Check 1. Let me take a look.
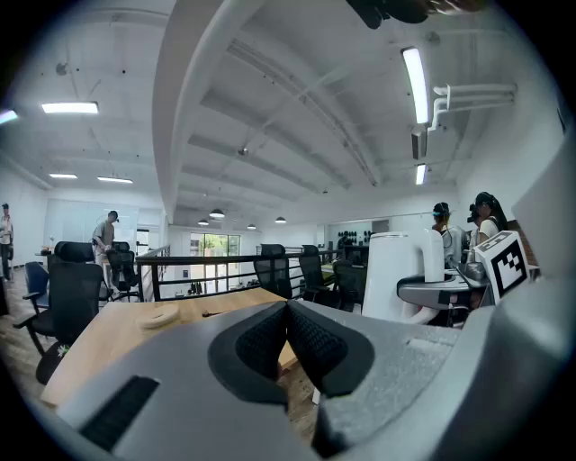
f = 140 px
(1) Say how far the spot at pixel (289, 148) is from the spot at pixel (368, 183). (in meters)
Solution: 3.72 m
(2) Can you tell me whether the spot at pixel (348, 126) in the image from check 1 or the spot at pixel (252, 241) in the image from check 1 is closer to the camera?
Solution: the spot at pixel (348, 126) in the image from check 1
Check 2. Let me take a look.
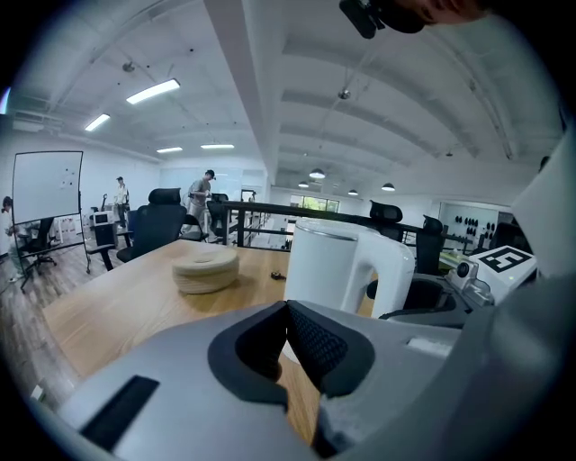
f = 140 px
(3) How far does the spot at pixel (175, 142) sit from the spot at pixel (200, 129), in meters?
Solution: 1.59 m
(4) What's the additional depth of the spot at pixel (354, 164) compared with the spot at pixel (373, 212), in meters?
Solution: 4.03 m
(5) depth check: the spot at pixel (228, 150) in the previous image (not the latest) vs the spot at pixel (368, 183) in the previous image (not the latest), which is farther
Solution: the spot at pixel (368, 183) in the previous image (not the latest)
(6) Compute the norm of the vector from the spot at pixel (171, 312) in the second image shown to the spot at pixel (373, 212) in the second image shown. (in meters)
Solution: 1.30 m
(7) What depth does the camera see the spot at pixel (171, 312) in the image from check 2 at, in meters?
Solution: 0.24 m
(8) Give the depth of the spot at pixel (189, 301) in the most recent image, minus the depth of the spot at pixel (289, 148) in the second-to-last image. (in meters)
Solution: -2.68 m
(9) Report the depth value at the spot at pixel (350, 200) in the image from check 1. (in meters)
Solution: 5.22 m
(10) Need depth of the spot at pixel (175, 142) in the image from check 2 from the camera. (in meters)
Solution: 3.96 m
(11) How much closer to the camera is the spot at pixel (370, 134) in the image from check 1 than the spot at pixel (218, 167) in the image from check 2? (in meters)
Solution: 2.38 m
